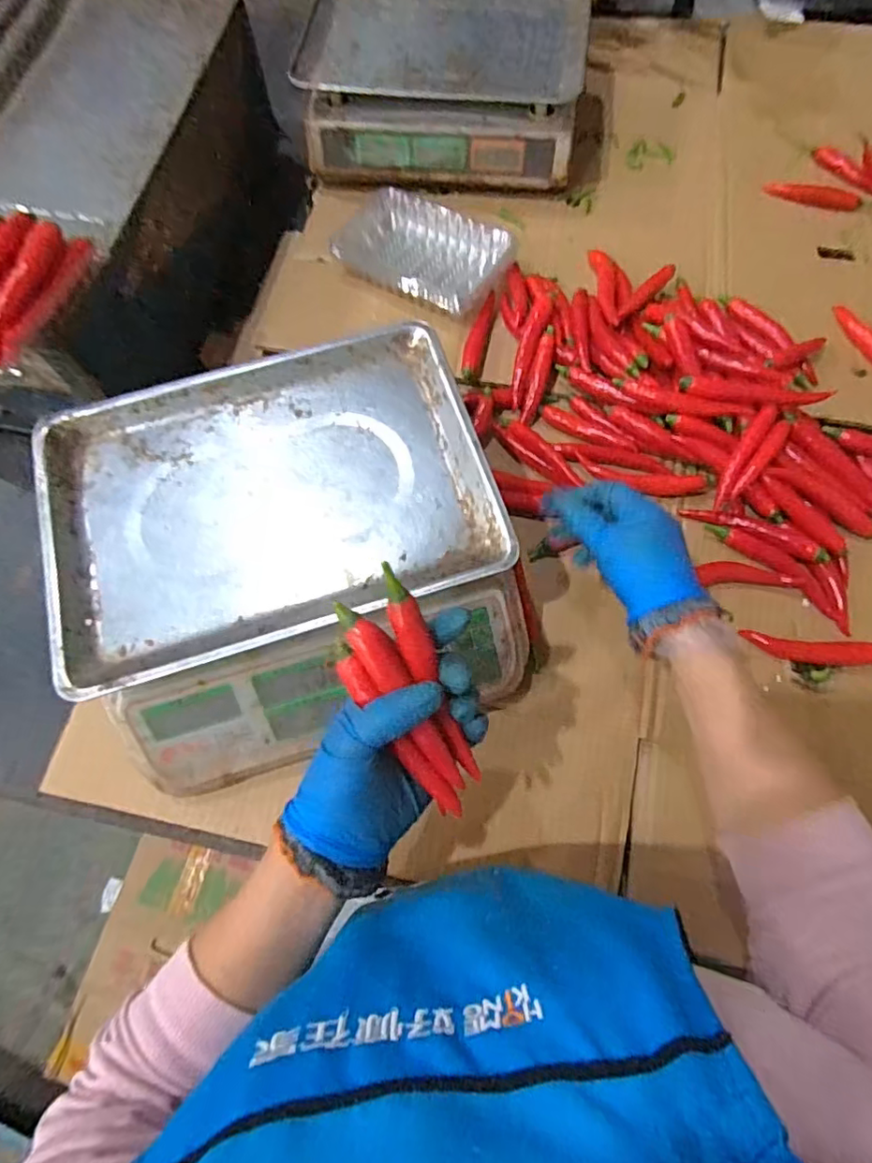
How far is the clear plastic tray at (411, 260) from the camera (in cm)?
65.6
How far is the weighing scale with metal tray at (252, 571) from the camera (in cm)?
49.4
